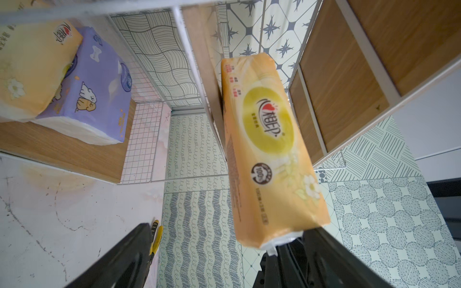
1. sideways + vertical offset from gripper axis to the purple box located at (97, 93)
18.0 cm to the left, 4.2 cm up
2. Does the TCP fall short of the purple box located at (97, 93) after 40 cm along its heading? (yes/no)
no
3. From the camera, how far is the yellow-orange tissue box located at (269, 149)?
8.7 cm
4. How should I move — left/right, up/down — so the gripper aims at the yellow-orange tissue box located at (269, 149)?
2.2 cm to the right, 4.4 cm up
